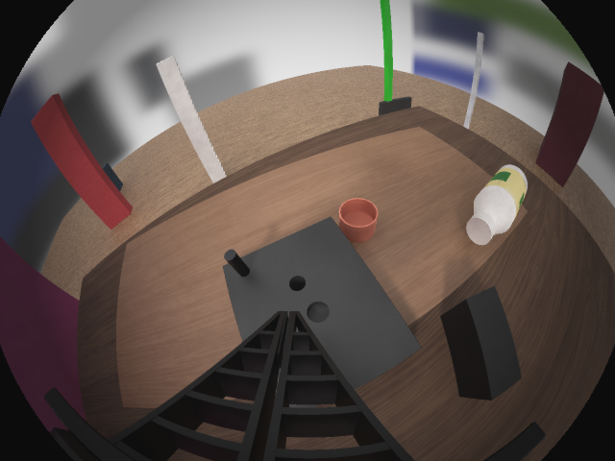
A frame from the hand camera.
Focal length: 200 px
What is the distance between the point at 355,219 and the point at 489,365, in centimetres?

17.8cm

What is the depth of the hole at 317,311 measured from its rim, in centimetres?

0.8cm

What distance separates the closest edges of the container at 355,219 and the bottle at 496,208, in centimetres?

9.4cm

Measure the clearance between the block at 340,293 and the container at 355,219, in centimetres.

0.5cm

